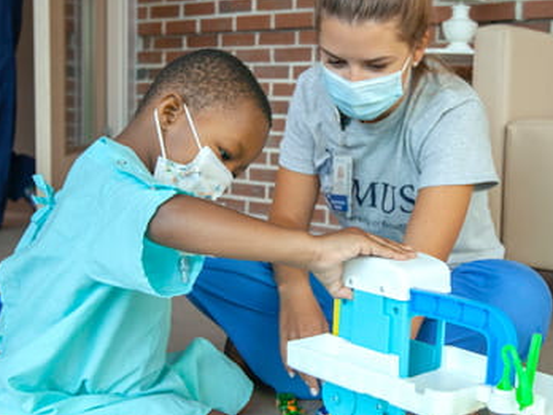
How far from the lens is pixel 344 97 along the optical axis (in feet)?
3.87

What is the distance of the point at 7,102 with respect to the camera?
3.05 meters

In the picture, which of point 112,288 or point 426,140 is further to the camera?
point 426,140

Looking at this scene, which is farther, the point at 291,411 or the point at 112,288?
the point at 291,411

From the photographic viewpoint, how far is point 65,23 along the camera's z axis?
121 inches

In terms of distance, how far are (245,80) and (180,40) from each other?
8.34ft

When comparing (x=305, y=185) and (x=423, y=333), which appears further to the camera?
(x=305, y=185)

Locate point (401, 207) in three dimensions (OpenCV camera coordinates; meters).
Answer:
(0.21, 0.00, 1.32)

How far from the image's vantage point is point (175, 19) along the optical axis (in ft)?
11.6

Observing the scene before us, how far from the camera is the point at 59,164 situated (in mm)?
2947

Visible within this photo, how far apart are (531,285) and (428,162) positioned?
252 millimetres

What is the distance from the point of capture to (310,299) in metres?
1.22

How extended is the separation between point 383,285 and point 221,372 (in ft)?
1.80

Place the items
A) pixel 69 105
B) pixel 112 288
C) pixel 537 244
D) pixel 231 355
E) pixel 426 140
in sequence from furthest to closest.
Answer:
pixel 69 105 → pixel 537 244 → pixel 231 355 → pixel 426 140 → pixel 112 288

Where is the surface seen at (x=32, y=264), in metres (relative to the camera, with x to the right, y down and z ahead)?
(-0.30, 0.07, 1.04)

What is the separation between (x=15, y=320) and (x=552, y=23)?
1.98 meters

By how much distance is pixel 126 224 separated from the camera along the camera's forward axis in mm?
858

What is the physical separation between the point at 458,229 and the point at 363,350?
16.9 inches

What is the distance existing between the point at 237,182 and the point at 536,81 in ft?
5.13

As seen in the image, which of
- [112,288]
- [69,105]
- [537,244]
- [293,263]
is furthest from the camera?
[69,105]

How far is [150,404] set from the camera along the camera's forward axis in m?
1.02

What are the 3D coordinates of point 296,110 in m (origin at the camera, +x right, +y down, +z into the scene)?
(0.03, -0.17, 1.39)

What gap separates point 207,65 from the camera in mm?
1090
